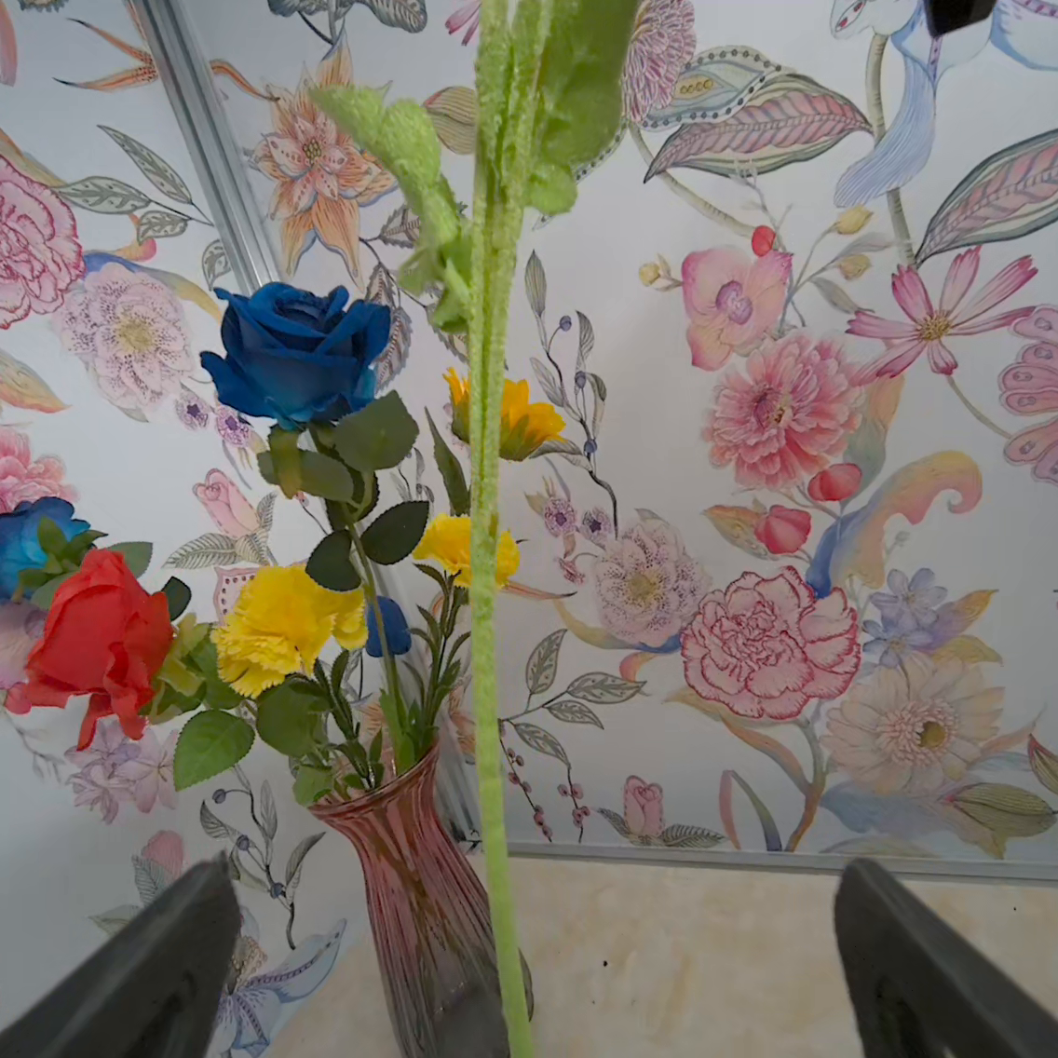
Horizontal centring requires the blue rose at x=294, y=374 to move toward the right.
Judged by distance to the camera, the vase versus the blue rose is farther.
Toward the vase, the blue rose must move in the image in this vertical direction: down.
